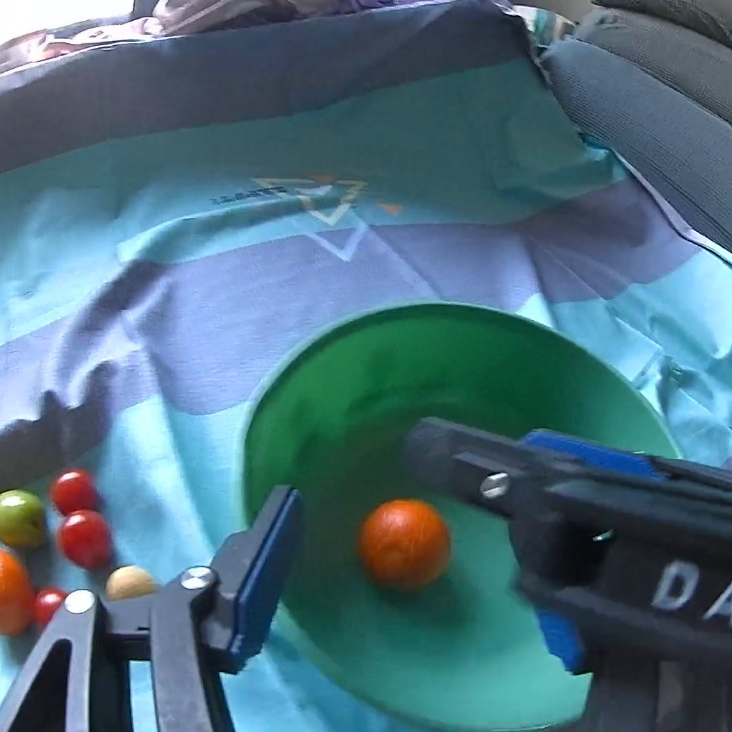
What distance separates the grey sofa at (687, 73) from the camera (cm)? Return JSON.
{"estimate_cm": 50.7}
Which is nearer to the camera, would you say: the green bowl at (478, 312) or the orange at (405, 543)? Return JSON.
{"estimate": "orange"}
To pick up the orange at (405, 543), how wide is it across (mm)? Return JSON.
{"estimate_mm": 40}
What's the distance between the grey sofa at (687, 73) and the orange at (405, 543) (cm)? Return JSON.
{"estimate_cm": 90.8}
